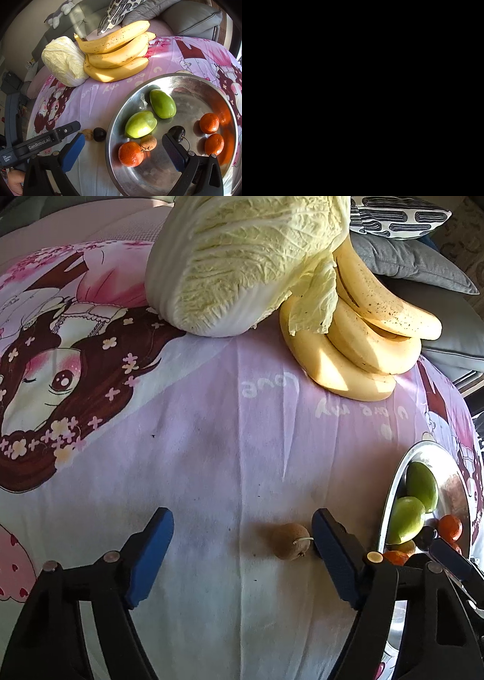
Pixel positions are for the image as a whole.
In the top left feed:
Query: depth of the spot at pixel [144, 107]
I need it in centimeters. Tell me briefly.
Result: The spot at pixel [144, 107] has a depth from the camera of 17 centimeters.
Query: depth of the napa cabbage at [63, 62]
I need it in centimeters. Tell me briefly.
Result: The napa cabbage at [63, 62] has a depth from the camera of 17 centimeters.
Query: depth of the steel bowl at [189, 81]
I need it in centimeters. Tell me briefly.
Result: The steel bowl at [189, 81] has a depth from the camera of 13 centimeters.
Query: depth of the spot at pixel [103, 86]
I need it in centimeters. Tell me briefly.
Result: The spot at pixel [103, 86] has a depth from the camera of 23 centimeters.
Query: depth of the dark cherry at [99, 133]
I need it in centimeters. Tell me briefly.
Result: The dark cherry at [99, 133] has a depth from the camera of 16 centimeters.
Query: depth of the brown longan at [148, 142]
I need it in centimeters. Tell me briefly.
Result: The brown longan at [148, 142] has a depth from the camera of 12 centimeters.
